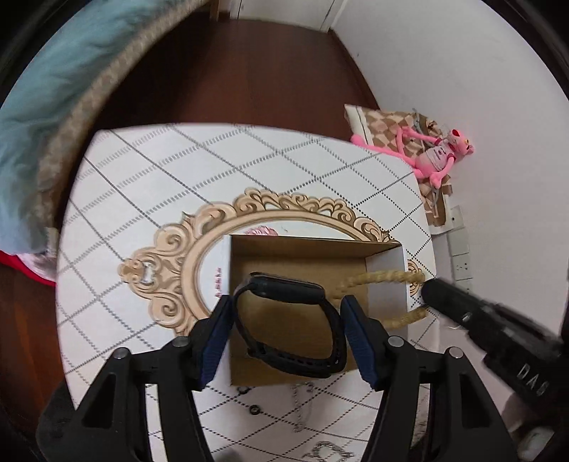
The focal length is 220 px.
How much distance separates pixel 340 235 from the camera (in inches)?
10.73

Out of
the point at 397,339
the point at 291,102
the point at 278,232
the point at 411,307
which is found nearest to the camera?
the point at 397,339

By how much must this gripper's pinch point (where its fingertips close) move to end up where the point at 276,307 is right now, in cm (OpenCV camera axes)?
(-1.0, 3.6, 9.7)

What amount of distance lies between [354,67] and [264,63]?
0.651m

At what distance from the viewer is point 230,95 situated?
840mm

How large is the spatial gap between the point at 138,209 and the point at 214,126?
154 mm

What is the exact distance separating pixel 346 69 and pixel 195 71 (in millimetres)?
1047

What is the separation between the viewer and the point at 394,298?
0.696 ft

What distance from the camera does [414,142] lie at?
700mm

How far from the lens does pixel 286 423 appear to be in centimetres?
19.4

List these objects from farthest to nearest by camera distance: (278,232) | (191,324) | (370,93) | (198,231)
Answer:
(370,93) > (278,232) > (198,231) > (191,324)

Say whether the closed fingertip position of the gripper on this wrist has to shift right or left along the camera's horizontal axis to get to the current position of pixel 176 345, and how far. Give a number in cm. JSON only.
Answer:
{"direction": "left", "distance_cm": 4.2}

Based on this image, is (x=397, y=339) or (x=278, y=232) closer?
(x=397, y=339)

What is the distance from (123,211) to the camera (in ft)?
0.681

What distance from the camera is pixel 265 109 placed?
34.01 inches

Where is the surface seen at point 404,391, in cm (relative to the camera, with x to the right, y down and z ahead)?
(3.7, 4.7, 4.9)

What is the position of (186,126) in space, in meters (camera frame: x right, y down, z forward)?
(-0.141, -0.164, 0.256)

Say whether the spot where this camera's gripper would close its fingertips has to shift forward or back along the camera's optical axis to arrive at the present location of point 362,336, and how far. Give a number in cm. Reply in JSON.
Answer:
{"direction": "back", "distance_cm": 4.8}

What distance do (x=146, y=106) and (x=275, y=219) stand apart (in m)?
0.981

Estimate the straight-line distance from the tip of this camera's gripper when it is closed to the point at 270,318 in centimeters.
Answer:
10.5

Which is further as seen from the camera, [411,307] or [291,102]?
[291,102]

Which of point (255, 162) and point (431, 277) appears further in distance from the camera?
point (431, 277)

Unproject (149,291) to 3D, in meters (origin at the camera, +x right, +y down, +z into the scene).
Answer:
(-0.146, 0.054, 0.197)

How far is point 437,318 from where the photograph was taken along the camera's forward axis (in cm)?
28.7

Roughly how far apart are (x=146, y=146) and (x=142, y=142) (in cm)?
1.3

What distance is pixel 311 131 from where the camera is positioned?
898mm

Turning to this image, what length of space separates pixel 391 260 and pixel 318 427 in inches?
9.02
